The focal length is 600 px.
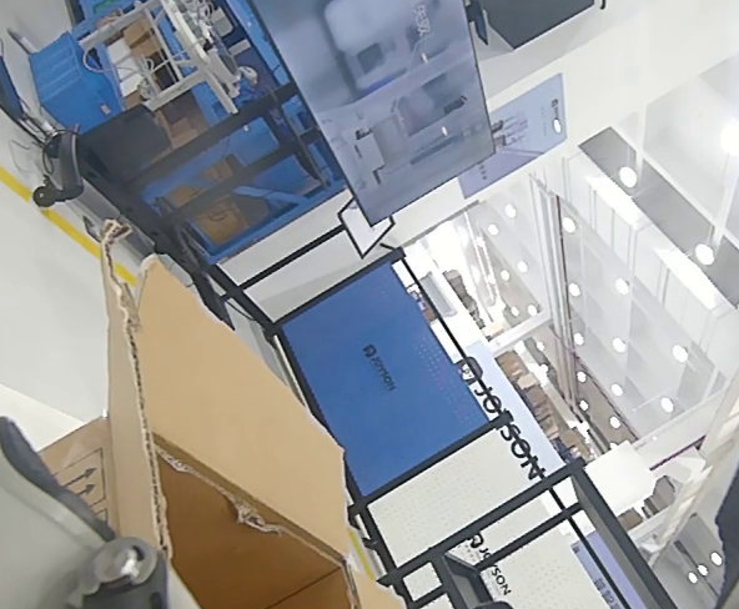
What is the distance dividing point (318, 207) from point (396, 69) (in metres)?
1.172

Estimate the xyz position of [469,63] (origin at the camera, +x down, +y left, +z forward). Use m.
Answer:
(-1.160, -0.489, 3.018)

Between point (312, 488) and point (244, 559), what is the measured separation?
0.278 ft

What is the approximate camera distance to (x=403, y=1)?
8.690ft

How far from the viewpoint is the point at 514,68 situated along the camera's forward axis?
3.932m

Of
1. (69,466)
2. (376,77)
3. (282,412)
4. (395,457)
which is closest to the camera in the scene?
(69,466)

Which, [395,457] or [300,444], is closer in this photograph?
[300,444]

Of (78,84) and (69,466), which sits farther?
(78,84)

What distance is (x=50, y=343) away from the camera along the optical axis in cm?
193.2

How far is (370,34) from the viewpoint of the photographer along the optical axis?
2.692 meters

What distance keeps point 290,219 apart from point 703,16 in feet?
10.722

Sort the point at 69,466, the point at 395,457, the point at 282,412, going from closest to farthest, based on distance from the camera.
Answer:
the point at 69,466 → the point at 282,412 → the point at 395,457

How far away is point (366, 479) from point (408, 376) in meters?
0.730

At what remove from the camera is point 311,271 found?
4338 mm

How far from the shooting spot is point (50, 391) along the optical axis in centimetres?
177.9

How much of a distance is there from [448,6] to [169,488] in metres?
2.784

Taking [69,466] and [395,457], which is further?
[395,457]

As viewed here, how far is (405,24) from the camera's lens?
107.29 inches

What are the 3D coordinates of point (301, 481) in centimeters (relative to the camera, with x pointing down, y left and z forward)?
(15.1, 5.9, 51.2)

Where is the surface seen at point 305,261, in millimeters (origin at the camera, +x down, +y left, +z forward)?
(-279, 422, 4212)

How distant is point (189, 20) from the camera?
290.1cm

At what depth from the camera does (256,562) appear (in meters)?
0.478

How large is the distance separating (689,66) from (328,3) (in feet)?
10.840
